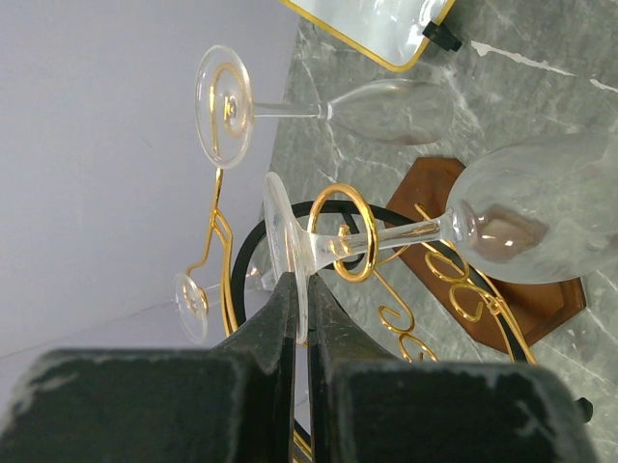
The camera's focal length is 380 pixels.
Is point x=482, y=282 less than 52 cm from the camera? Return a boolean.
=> True
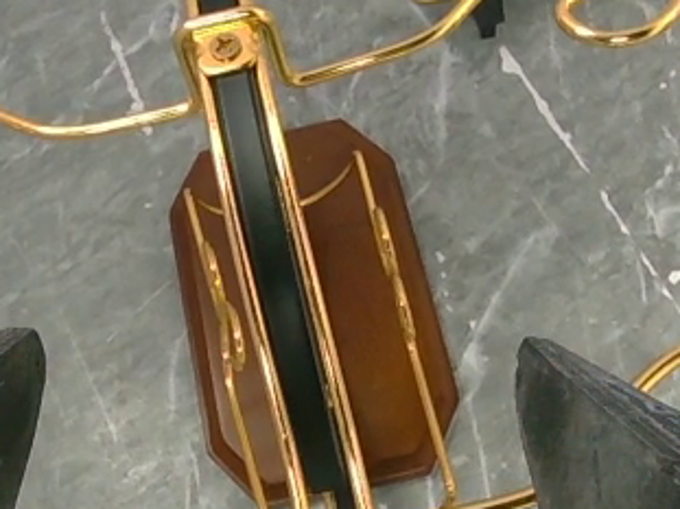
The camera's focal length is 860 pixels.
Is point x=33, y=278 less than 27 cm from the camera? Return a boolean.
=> False
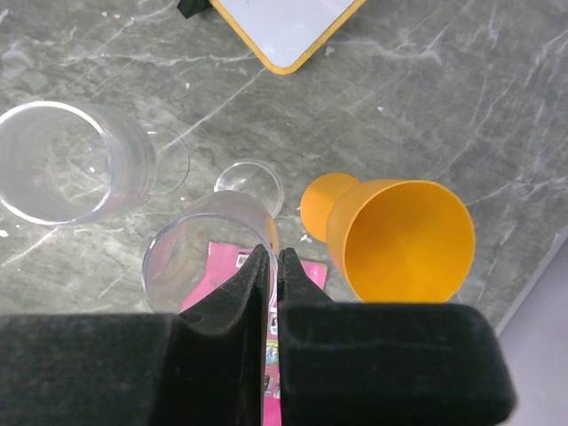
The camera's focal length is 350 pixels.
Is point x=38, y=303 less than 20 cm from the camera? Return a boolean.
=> False
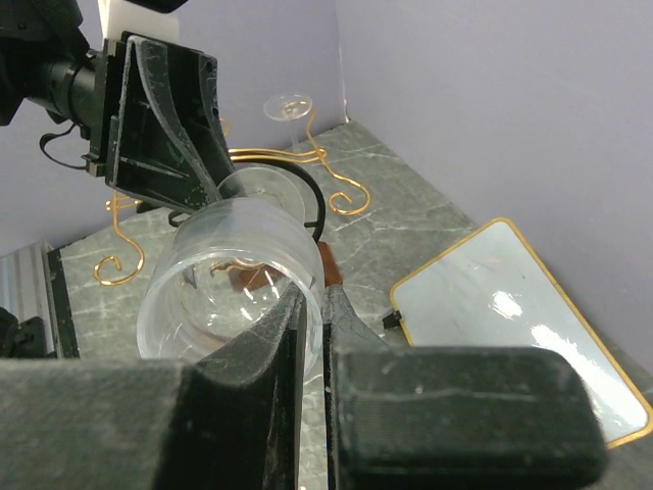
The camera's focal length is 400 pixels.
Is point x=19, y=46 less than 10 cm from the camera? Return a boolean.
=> False
